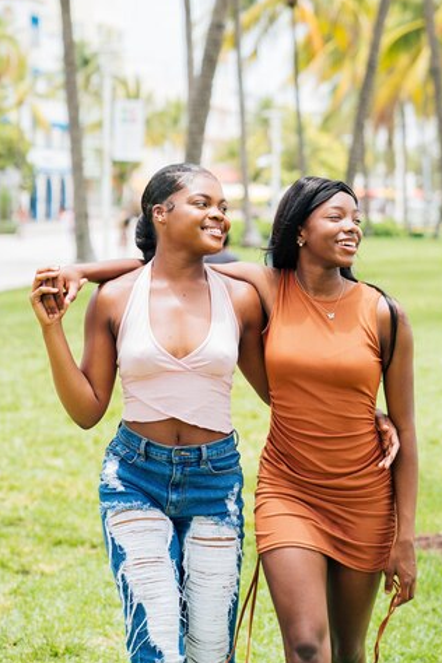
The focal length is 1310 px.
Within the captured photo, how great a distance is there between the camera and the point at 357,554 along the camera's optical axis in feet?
12.7

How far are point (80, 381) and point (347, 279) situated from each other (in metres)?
0.90

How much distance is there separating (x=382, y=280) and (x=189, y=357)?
22.8 m

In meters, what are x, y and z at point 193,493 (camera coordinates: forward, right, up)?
(3.74, -0.08, -0.46)

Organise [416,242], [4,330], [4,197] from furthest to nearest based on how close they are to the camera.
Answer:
[4,197], [416,242], [4,330]

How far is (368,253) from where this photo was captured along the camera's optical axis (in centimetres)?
3739

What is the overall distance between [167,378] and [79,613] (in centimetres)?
261

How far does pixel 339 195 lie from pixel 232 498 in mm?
970

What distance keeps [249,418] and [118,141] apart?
1603cm

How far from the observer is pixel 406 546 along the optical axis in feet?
12.8

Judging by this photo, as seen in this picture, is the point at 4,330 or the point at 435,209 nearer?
the point at 4,330

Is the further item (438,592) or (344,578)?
(438,592)

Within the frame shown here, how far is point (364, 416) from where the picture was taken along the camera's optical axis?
12.8 feet

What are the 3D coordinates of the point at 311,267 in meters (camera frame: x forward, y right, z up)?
(4.02, 0.28, 0.20)

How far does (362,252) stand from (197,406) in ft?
110

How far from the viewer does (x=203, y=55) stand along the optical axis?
17055 mm

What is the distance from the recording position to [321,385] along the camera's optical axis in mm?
3837

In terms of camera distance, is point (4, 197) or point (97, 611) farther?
point (4, 197)

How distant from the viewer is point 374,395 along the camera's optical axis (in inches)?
154

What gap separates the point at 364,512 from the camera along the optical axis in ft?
12.7

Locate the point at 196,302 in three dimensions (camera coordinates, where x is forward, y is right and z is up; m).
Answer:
(3.89, -0.07, 0.09)

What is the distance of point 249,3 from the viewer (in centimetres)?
4094

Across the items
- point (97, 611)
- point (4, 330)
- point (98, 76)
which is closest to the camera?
point (97, 611)
